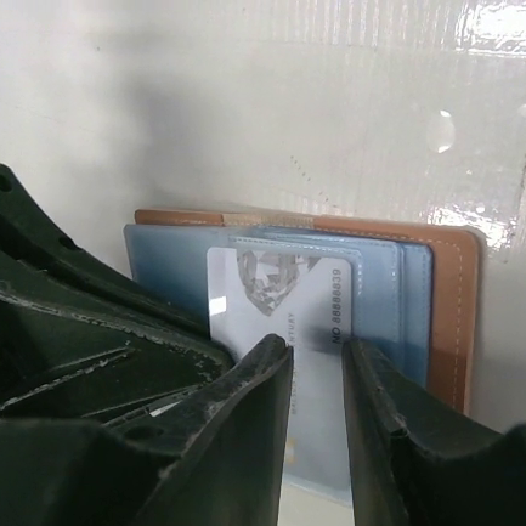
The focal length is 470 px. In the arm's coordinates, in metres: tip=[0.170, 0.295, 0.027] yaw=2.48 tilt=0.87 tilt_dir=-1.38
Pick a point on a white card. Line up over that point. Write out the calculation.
White card: at (293, 292)
Spot straight below the gripper: (343, 336)
Error right in the picture ≈ -0.020 m
Error up in the picture ≈ 0.012 m
Picture right, in the arm's axes = (cos(yaw), sin(yaw)) = (cos(2.48), sin(2.48)) = (-0.789, 0.614)
Picture up, in the arm's axes = (-sin(yaw), cos(yaw)) = (-0.614, -0.789)
Move = error right * picture right + error up * picture up = -0.020 * (-0.789, 0.614) + 0.012 * (-0.614, -0.789) = (0.008, -0.022) m
New position = tip + move = (0.170, 0.295) + (0.008, -0.022) = (0.178, 0.273) m
Distance to move = sqrt(0.008^2 + (-0.022)^2) = 0.023 m
Lined up before the move (within 0.02 m)? 0.023 >= 0.02, so no
